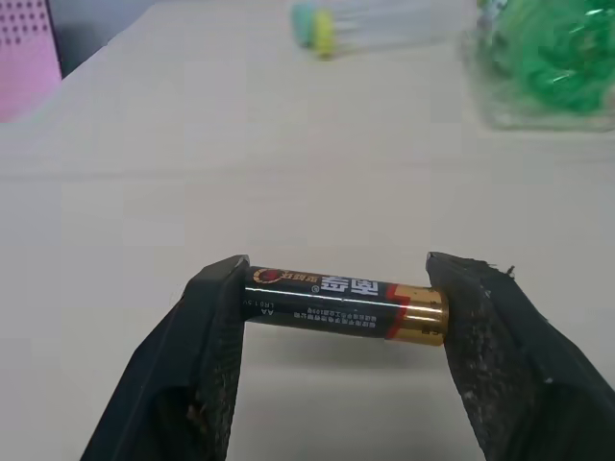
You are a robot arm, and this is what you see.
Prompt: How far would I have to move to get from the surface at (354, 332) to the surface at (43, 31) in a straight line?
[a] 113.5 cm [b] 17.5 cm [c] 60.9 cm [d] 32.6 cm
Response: [c] 60.9 cm

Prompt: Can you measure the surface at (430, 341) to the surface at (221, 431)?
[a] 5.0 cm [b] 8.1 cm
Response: [a] 5.0 cm

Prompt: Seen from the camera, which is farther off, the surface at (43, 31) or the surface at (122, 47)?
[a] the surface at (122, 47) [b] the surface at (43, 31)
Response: [b] the surface at (43, 31)

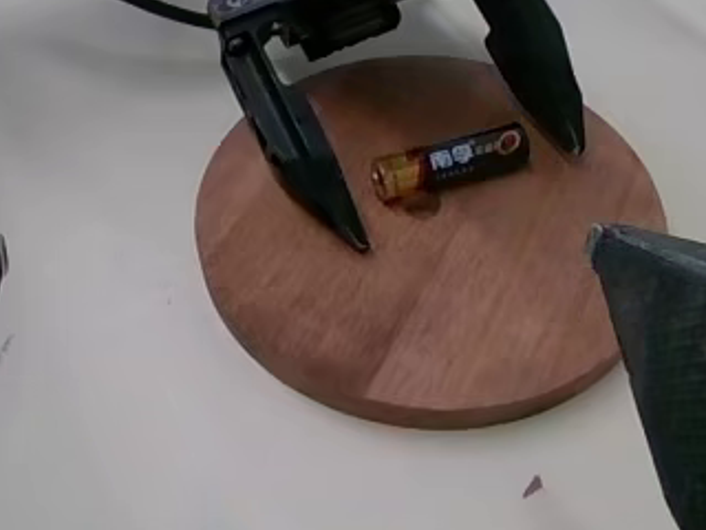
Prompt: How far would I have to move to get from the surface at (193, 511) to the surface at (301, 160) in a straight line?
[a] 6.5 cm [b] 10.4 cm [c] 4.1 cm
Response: [b] 10.4 cm

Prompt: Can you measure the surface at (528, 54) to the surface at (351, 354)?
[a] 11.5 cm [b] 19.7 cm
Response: [a] 11.5 cm

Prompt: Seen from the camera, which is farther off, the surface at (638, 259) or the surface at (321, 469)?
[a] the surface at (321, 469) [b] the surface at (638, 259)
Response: [a] the surface at (321, 469)

